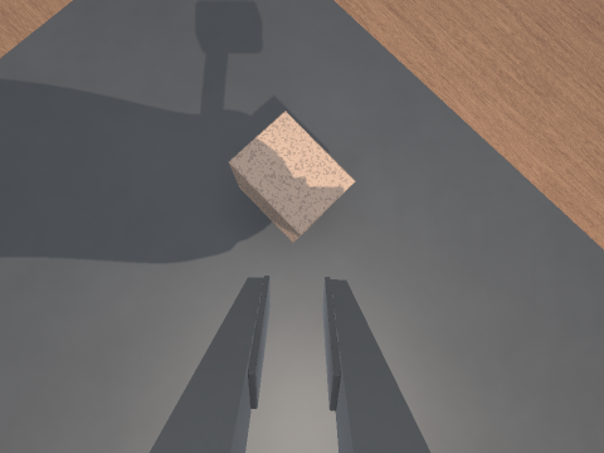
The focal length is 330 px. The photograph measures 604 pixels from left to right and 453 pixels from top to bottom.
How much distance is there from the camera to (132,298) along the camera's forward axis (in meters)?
0.261

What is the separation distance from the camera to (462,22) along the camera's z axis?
1.061 metres

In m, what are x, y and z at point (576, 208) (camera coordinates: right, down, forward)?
(0.836, -0.057, 1.021)

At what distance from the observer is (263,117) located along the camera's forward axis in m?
0.287

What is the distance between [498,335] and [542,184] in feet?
3.136

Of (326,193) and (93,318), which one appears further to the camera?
(93,318)

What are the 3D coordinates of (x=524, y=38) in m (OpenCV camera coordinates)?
(0.711, -0.605, 1.073)

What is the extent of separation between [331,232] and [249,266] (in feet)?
0.241

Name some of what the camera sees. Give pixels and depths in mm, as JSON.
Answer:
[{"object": "box", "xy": [290, 176], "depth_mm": 208}]

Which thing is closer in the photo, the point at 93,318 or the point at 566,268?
the point at 93,318

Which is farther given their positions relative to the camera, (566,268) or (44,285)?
(566,268)

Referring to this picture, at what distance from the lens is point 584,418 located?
0.922ft

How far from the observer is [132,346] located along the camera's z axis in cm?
25.7

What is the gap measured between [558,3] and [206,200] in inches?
56.16

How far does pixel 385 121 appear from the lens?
0.972 feet

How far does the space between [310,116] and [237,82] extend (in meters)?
0.070

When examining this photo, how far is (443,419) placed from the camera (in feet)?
0.888

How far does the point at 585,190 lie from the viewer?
1.030 meters
